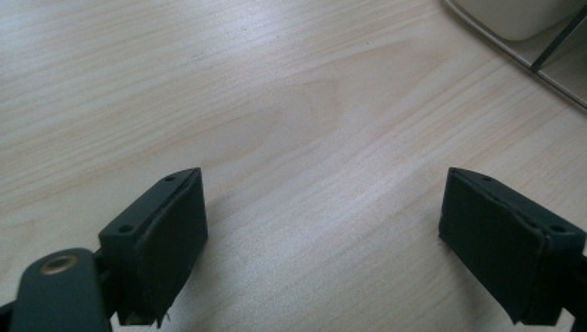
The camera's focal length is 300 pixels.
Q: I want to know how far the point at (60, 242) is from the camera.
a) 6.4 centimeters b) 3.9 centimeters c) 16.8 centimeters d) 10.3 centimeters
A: d
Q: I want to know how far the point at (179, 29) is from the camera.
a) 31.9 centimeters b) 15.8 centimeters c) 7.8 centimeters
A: b
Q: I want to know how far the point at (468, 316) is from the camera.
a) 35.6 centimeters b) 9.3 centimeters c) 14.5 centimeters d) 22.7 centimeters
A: b
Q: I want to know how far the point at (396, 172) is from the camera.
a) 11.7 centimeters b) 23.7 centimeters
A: a
